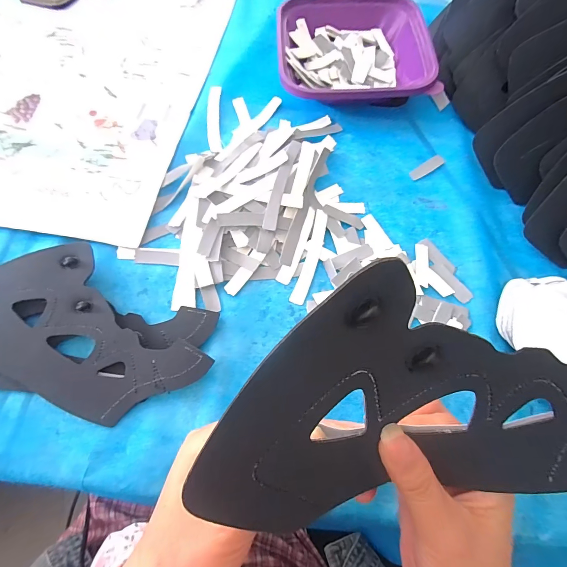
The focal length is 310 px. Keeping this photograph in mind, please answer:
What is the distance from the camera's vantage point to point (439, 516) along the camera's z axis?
0.446ft

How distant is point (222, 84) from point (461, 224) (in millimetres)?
331

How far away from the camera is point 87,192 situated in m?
0.344

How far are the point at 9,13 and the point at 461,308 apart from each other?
2.322 ft

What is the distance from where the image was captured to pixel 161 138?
37.9 cm

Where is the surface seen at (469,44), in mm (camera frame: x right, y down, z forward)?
(216, -275, 379)

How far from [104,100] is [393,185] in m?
0.361

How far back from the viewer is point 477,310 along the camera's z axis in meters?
0.291

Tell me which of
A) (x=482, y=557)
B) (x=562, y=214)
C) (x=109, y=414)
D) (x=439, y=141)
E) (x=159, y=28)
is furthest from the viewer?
(x=159, y=28)

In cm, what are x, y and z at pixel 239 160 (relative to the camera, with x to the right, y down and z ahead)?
(-4.6, -13.0, 35.0)

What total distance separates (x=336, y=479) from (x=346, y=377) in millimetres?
56

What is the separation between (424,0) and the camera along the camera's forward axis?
19.73 inches

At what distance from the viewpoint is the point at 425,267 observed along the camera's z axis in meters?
0.311

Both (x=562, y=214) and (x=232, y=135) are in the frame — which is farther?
(x=232, y=135)

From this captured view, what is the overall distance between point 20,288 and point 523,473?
0.390m

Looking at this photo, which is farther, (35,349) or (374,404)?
(35,349)

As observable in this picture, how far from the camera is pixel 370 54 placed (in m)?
0.423

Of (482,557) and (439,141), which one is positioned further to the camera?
(439,141)

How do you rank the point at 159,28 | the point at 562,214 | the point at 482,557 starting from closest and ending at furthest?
the point at 482,557, the point at 562,214, the point at 159,28

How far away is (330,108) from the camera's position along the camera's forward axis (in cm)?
40.6

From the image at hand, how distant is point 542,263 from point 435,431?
0.275 m

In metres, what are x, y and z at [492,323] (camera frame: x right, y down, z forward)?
(0.195, 0.038, 0.284)

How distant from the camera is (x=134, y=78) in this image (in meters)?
0.425
